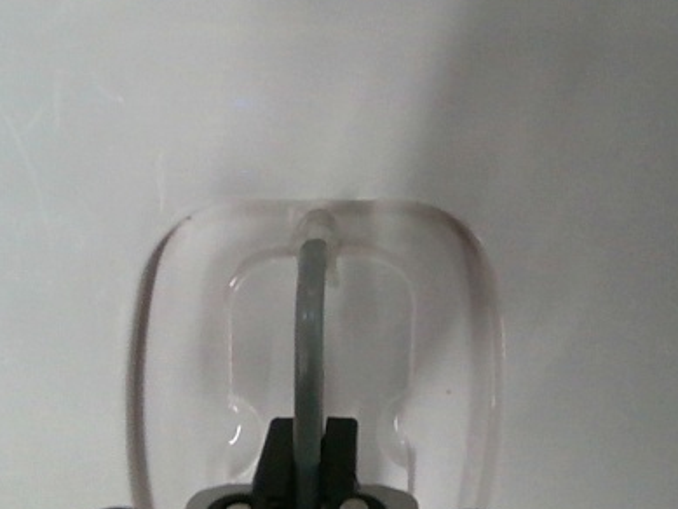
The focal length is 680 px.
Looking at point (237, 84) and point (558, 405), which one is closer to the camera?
point (237, 84)

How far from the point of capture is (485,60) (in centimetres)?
17.4

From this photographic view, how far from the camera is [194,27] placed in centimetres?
16.9

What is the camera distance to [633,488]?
214 millimetres

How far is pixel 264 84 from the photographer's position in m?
0.173

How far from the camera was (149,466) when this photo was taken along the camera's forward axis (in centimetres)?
20.0

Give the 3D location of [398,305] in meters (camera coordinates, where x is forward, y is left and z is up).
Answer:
(0.193, -0.017, -0.014)

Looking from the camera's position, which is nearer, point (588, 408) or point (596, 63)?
point (596, 63)

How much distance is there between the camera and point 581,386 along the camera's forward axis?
20.3cm

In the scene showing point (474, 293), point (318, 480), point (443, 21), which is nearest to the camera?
point (318, 480)

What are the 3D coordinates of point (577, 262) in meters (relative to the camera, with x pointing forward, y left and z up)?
(0.193, -0.069, -0.002)

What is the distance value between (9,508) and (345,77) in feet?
0.492

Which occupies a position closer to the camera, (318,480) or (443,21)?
(318,480)

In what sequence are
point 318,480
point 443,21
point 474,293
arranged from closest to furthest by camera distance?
1. point 318,480
2. point 443,21
3. point 474,293

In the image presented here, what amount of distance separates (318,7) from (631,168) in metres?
0.098

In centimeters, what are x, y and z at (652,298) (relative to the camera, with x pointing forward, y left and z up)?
(19.8, -9.2, -1.3)

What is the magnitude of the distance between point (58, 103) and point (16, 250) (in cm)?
4.1

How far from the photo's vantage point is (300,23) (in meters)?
0.169

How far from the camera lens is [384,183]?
18.3cm

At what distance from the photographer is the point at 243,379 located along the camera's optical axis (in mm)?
195

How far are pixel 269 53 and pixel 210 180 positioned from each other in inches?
1.47

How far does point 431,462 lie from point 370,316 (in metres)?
0.051
